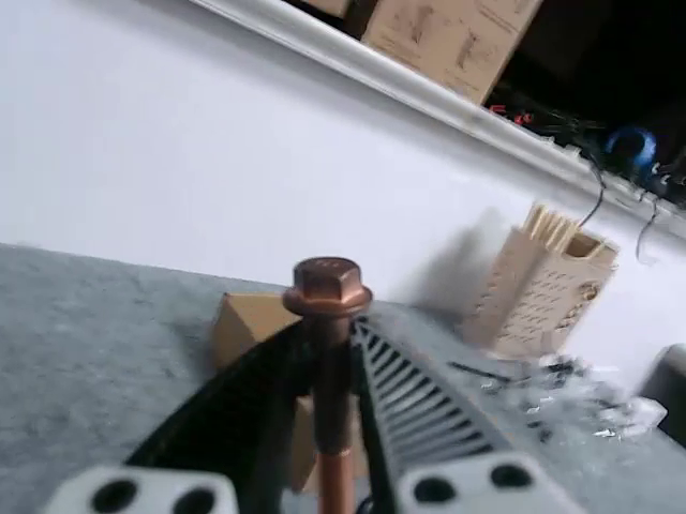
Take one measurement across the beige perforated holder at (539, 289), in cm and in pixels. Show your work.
Actual size: about 16.9 cm
Edge pixels: (492, 268), (582, 314)
Apparent size = sqrt((582 - 492)^2 + (314 - 268)^2) = 101 px
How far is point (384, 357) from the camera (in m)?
0.110
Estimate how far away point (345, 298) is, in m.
0.120
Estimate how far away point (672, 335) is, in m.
1.121
